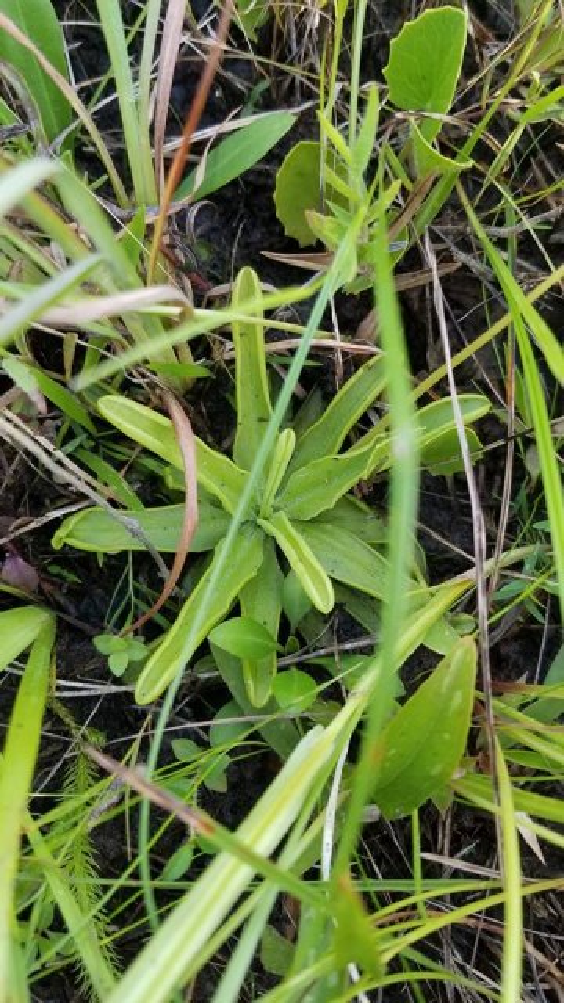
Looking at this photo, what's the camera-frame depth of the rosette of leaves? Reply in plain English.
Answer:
About 41.0 cm.
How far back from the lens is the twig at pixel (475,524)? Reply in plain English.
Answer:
Its depth is about 38.6 cm.
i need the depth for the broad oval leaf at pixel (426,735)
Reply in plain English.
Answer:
The camera is 36.3 cm from the broad oval leaf at pixel (426,735).
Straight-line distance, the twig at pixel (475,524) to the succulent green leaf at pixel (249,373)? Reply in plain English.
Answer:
Close to 7.8 cm.
